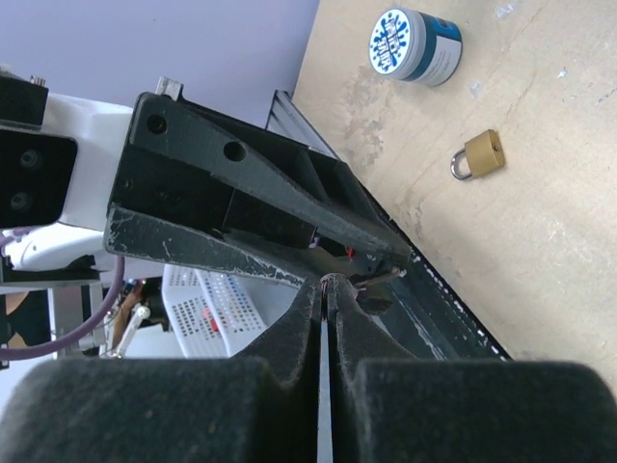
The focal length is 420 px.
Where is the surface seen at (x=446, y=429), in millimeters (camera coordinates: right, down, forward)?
(10, 15, 30)

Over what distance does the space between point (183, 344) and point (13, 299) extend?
1.651 feet

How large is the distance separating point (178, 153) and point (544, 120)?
1.018 ft

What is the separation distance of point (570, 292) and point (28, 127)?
378 mm

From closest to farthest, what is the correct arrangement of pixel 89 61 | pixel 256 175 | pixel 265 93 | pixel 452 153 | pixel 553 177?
1. pixel 256 175
2. pixel 553 177
3. pixel 452 153
4. pixel 89 61
5. pixel 265 93

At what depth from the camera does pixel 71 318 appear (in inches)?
46.00

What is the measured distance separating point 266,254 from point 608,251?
0.915ft

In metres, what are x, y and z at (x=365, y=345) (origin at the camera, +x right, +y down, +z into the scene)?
(0.011, 0.023, 0.082)

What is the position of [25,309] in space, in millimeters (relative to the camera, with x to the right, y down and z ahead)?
(-746, 205, 1132)

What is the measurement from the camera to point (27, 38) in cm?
54.9

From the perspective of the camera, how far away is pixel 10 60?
0.556 metres

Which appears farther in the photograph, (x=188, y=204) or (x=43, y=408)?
(x=188, y=204)

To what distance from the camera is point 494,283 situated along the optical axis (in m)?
0.397

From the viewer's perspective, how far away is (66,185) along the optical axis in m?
0.191

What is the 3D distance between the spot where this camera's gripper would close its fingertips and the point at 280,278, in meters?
0.031

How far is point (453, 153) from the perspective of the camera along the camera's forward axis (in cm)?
43.0

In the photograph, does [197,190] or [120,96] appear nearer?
[197,190]

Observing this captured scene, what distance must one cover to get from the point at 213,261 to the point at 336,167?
0.079 metres

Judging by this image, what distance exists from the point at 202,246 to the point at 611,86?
1.035 feet

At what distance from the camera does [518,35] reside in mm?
359

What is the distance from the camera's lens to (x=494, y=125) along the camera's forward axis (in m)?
0.387

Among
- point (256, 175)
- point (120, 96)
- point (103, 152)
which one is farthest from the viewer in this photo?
point (120, 96)

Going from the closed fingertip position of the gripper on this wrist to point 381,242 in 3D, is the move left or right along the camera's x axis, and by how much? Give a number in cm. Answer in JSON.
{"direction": "right", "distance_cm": 2.1}

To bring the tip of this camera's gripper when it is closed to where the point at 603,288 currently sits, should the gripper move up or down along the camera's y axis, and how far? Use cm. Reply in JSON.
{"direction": "down", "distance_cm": 2.7}

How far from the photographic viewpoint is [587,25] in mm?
310

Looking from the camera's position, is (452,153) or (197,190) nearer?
(197,190)

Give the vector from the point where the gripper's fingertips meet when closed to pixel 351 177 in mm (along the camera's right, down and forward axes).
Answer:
(16, -45, 62)
